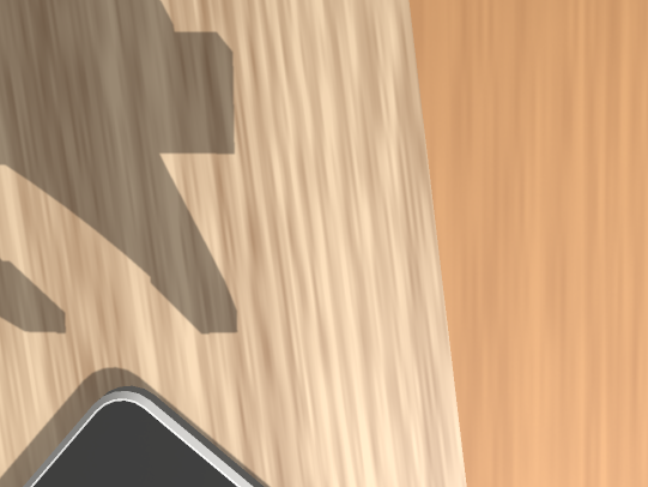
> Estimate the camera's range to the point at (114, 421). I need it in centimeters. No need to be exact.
around 17 centimeters
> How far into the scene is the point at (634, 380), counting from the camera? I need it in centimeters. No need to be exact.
around 18 centimeters
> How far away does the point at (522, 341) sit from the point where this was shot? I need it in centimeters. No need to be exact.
around 17 centimeters
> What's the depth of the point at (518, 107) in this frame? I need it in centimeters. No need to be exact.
around 17 centimeters
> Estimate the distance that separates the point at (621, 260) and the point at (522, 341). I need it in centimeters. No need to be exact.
around 3 centimeters
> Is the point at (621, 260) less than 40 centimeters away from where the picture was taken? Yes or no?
yes
